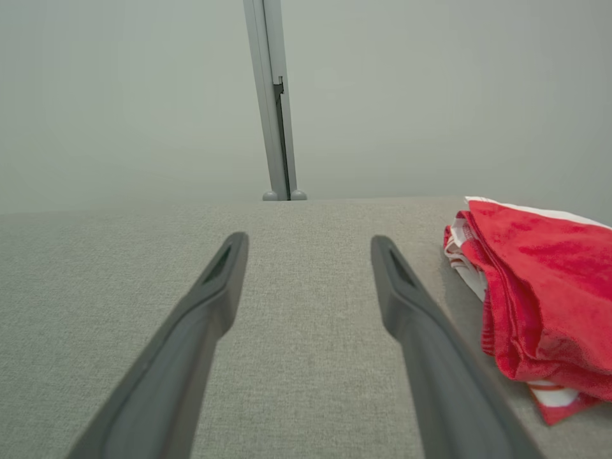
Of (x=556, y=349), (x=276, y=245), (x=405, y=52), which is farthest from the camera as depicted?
(x=405, y=52)

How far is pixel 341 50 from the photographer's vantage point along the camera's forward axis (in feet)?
1.96

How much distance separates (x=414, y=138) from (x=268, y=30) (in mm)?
366

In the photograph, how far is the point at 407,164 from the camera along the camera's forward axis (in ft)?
2.31

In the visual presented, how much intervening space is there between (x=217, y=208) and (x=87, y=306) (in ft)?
0.71

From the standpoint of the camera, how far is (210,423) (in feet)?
0.67

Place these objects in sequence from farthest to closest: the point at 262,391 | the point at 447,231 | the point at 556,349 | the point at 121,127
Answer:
the point at 121,127
the point at 447,231
the point at 262,391
the point at 556,349

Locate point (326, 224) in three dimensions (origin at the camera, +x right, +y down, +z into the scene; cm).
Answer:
(2.5, -0.7, 39.9)

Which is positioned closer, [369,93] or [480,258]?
[480,258]

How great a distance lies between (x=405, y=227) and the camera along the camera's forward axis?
14.99 inches

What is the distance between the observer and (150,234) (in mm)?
408

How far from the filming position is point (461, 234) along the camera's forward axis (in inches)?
10.66

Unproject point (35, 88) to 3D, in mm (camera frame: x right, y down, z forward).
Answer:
(-625, -325, 709)

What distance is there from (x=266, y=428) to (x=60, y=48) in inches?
33.45

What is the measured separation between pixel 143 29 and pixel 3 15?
31.9cm

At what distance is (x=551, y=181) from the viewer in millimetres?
683

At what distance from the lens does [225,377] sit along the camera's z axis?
228mm

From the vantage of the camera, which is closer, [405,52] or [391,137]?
[405,52]

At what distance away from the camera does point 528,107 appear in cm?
61.0

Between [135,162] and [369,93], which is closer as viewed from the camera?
[369,93]

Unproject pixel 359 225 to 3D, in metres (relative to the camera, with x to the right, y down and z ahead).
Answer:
(0.066, -0.006, 0.393)

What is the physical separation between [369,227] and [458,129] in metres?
0.41

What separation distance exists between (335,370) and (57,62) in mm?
858
